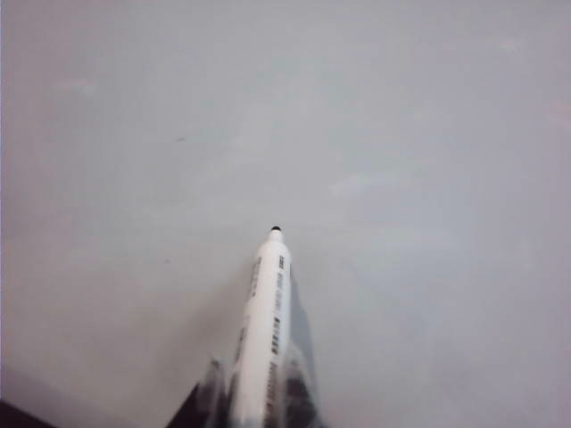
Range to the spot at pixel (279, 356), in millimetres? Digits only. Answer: 110
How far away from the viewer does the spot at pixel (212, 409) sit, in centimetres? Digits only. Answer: 8.4
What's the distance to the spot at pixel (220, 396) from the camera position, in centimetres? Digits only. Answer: 9.1
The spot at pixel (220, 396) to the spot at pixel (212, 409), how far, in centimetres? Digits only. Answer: 0.7
